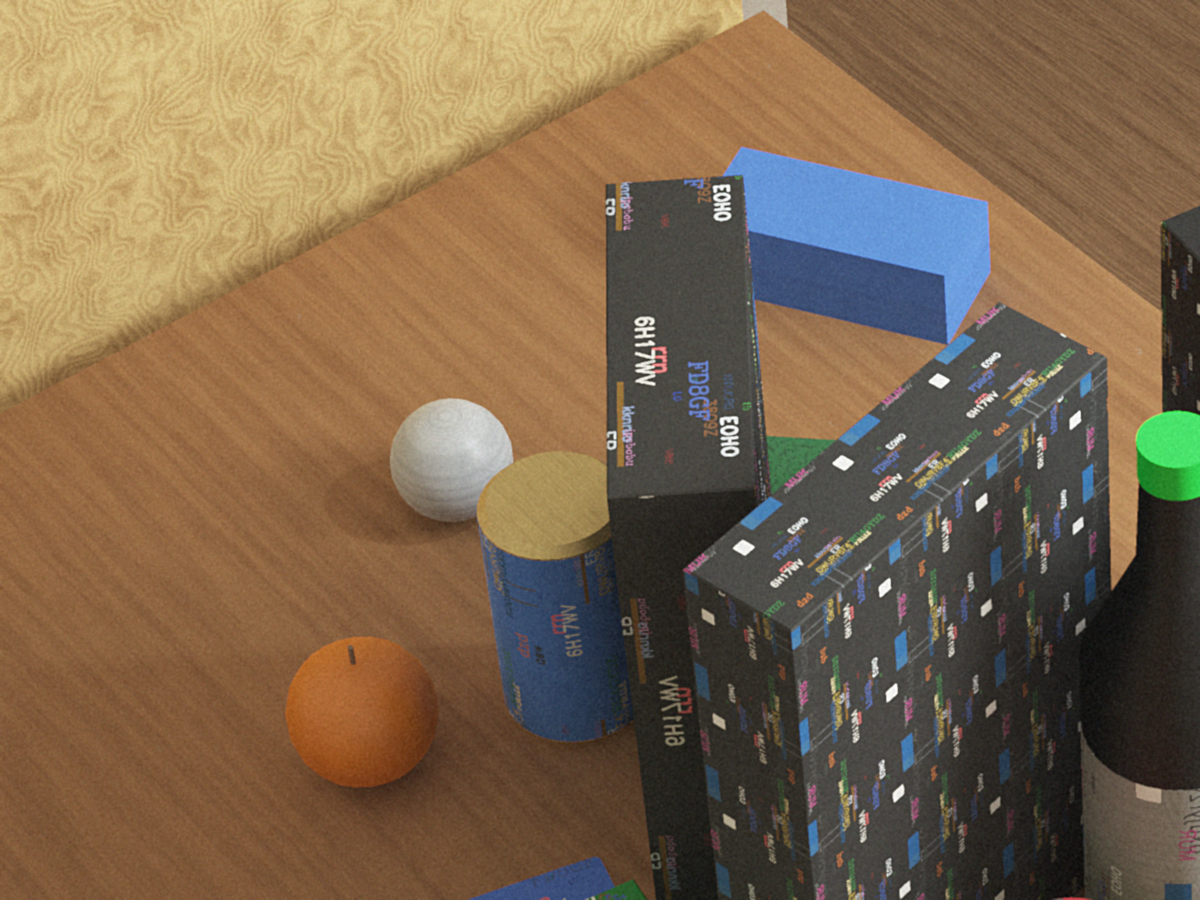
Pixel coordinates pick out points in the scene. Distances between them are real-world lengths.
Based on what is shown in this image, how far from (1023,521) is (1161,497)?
2.98 inches

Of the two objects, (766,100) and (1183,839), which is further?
(766,100)

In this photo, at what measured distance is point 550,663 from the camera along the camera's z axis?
1999 millimetres

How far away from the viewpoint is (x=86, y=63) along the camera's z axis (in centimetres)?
219.2

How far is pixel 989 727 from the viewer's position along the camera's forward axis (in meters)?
1.823

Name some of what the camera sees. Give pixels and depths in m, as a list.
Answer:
- block (862,246): 2.193 m
- can (555,597): 1.970 m

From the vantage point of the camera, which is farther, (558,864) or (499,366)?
(499,366)

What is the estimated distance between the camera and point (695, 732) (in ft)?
6.066

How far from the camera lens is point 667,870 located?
1.906 meters

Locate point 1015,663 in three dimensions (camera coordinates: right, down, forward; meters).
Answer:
(0.163, 0.084, 1.817)

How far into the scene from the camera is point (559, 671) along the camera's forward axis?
78.79 inches

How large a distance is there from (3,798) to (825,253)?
1.546 feet

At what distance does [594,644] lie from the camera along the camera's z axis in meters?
1.993

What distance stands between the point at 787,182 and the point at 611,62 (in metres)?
0.209

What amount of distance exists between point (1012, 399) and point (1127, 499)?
37.8 cm

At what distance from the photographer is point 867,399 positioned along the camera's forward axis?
2181 millimetres

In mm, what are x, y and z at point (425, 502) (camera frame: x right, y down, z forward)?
(-80, 24, 2118)

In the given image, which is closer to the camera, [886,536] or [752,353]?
[886,536]
